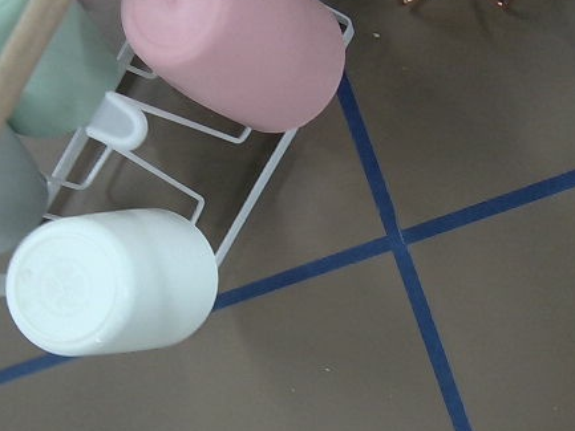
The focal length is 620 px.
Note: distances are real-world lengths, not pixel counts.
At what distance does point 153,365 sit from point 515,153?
0.268 metres

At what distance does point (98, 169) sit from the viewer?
42.7cm

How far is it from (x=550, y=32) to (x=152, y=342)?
29.0 centimetres

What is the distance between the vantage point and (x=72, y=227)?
0.825 ft

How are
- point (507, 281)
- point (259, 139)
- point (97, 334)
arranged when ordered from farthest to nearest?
1. point (259, 139)
2. point (507, 281)
3. point (97, 334)

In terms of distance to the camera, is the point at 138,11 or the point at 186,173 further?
the point at 186,173

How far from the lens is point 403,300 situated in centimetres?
37.9

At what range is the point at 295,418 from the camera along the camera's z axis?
38.7cm

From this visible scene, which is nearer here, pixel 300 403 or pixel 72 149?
pixel 300 403

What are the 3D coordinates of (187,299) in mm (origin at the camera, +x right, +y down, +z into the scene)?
(-47, 39, 290)

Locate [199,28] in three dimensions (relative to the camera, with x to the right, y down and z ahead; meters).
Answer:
(-0.035, -0.074, 0.250)

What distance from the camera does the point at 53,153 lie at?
1.427ft

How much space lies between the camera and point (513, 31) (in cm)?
37.7

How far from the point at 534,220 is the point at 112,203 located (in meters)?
0.273

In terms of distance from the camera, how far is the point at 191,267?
0.296 metres

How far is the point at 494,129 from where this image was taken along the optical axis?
37.5cm

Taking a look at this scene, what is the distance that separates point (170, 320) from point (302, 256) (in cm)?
13.0

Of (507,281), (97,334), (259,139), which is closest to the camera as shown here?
(97,334)

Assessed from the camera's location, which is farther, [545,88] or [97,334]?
[545,88]

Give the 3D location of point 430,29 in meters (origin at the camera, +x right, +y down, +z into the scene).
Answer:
(0.089, -0.115, 0.388)

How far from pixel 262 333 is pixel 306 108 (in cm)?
15.2

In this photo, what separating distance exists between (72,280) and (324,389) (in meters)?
0.193

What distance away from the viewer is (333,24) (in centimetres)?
32.4
